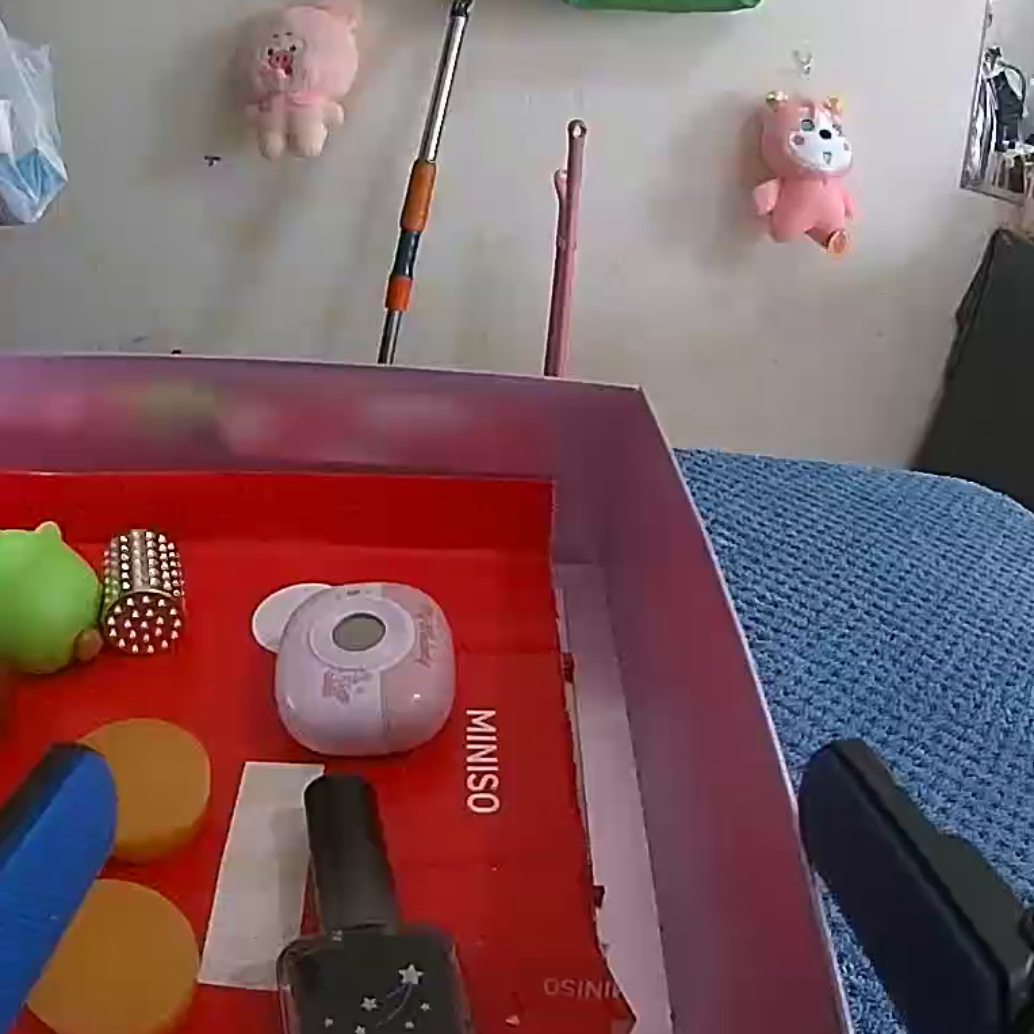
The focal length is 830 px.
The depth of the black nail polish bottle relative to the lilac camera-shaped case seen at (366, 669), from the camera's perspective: closer.
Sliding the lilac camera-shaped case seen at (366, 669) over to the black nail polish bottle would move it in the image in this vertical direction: down.
